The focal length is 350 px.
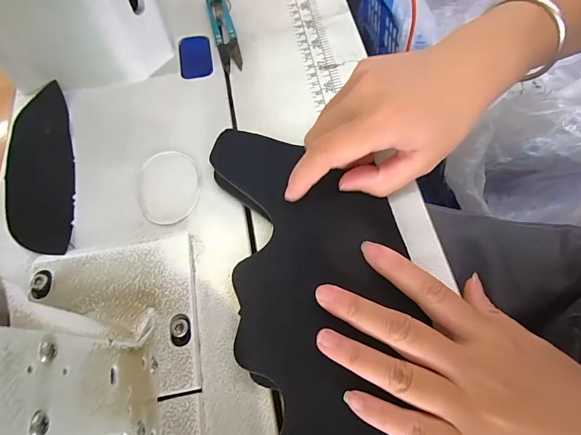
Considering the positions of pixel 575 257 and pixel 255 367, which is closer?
pixel 255 367

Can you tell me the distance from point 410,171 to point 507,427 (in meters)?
0.134

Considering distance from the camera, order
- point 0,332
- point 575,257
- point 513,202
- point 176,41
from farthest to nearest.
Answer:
point 513,202 > point 575,257 > point 176,41 > point 0,332

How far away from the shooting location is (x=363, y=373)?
180 mm

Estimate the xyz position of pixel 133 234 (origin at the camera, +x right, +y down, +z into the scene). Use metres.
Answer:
(-0.108, 0.011, 0.241)

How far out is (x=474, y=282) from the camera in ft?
0.750

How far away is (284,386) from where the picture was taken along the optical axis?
190 mm

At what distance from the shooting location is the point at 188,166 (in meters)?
0.263

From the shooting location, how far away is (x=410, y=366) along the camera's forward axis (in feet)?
0.576

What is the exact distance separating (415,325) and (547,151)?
0.337 m

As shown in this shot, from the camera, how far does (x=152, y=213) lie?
248 millimetres

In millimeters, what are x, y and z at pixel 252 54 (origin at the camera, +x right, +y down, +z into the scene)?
(-34, -145, 310)

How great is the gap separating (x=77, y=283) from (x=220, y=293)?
89 millimetres

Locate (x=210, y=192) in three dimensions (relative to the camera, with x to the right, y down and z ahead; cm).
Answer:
(-5.8, -1.8, 25.2)

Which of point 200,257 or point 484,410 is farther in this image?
point 200,257

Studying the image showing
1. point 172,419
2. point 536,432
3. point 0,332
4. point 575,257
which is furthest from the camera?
point 575,257

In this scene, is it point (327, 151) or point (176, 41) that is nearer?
point (327, 151)

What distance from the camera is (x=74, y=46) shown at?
0.270 metres

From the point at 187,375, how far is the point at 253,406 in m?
0.041

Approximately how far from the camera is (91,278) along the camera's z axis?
220mm

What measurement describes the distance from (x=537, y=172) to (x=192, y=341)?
0.438 meters

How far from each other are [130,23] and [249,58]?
9.5cm

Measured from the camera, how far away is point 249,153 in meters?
0.251
